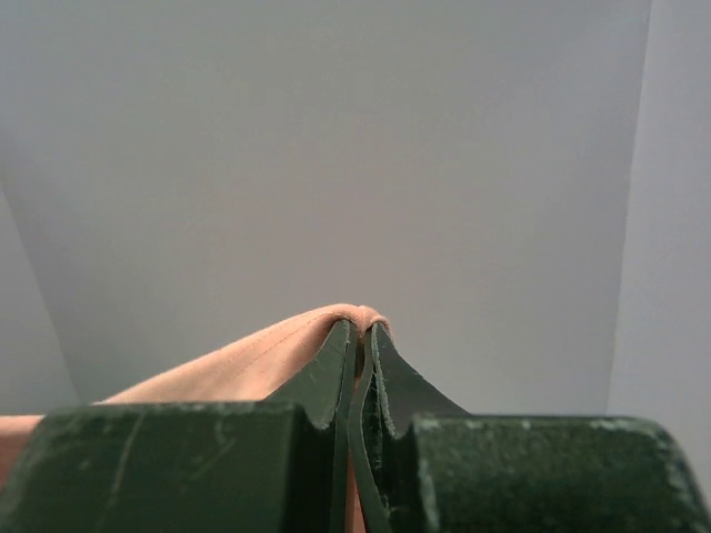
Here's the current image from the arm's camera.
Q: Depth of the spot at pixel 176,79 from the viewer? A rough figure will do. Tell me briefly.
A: The camera is 73 cm from the spot at pixel 176,79.
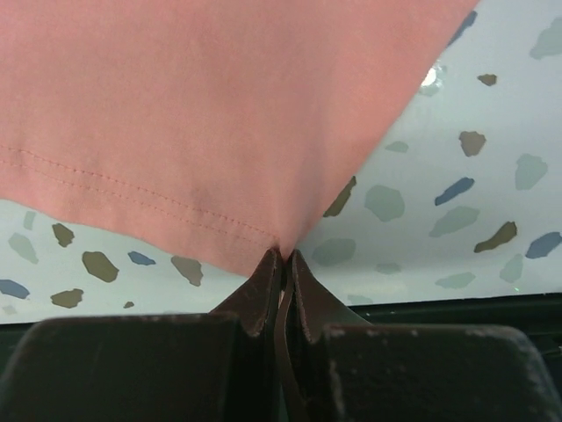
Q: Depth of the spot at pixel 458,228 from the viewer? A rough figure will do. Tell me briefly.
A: The camera is 14 cm from the spot at pixel 458,228.
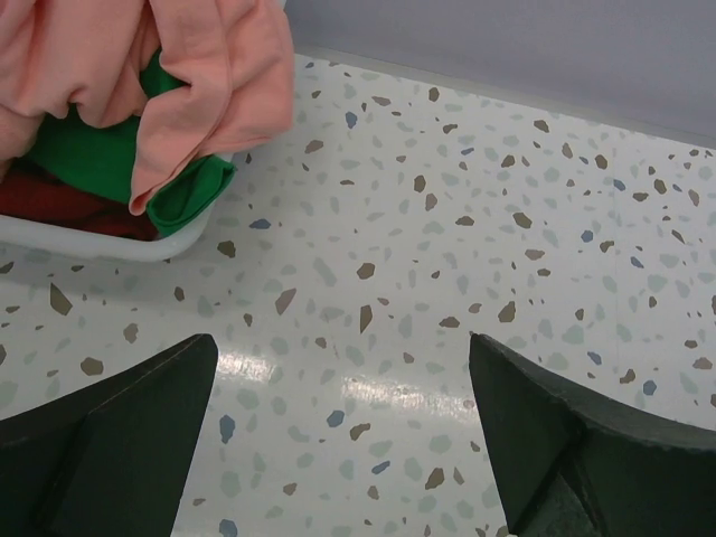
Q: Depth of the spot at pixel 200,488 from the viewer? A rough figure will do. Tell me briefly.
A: The camera is 34 cm from the spot at pixel 200,488.
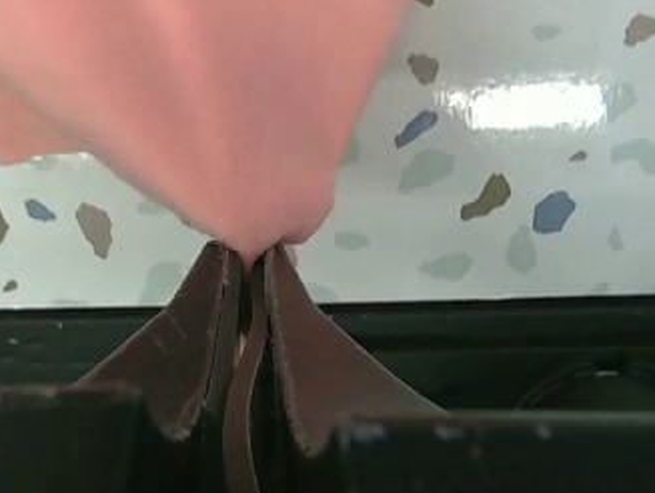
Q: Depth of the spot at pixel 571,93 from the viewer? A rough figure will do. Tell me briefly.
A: The camera is 26 cm from the spot at pixel 571,93.
